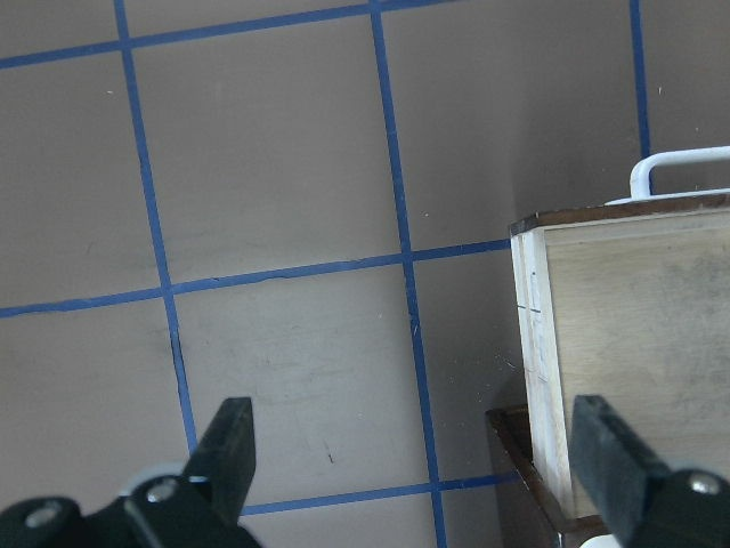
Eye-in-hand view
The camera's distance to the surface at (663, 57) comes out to 50.2 cm.
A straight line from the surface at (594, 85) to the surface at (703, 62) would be 10.5 cm long.
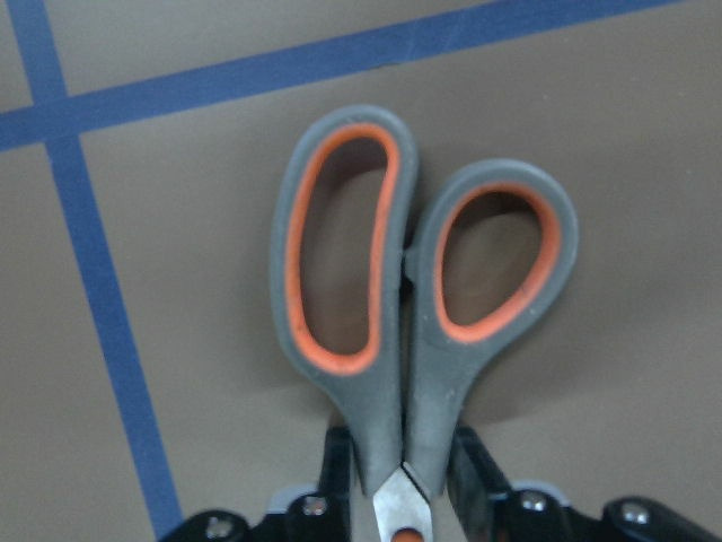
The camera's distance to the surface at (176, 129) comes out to 14.2 cm.
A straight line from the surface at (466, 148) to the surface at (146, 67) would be 8.8 cm long.
